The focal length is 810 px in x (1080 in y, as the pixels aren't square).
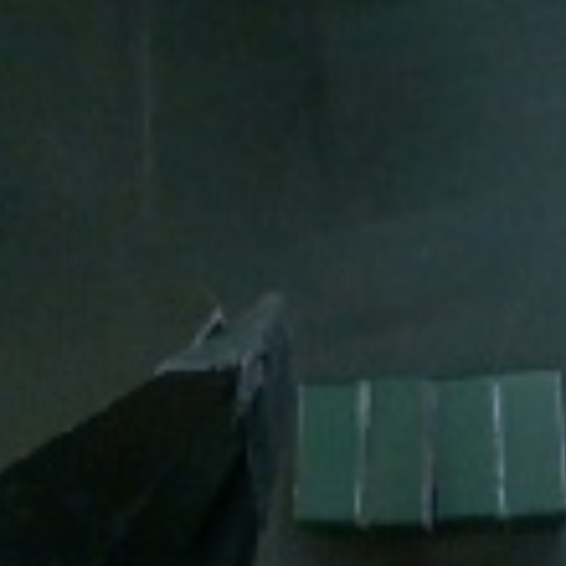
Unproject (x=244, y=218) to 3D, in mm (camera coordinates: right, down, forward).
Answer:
(-15, -20, 335)

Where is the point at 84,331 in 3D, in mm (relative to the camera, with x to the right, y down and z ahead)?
(-77, 14, 340)

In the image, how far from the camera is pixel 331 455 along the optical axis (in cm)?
26.4

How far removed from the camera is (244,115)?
0.347 m

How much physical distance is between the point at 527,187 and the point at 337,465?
114 mm

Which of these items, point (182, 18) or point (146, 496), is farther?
point (182, 18)

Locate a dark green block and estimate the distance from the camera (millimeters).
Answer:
(439,455), 256 millimeters

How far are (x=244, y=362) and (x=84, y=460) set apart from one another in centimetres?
2.9

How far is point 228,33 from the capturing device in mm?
360

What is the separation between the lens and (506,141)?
1.030 ft

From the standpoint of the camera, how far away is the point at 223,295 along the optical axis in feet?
1.078

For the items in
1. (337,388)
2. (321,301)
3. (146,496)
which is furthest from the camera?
(321,301)

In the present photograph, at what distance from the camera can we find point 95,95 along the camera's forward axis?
0.369 m

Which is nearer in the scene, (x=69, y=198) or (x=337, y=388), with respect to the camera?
(x=337, y=388)

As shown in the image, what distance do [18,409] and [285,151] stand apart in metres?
0.128

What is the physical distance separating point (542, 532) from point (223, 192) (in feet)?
0.528

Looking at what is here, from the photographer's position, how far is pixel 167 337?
13.01 inches

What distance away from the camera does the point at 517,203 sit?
1.005 feet
